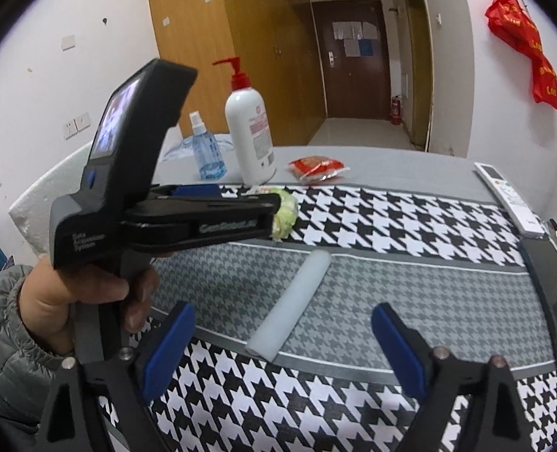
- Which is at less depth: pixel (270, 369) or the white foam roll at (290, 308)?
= pixel (270, 369)
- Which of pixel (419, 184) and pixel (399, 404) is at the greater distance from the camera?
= pixel (419, 184)
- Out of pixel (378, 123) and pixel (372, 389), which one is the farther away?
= pixel (378, 123)
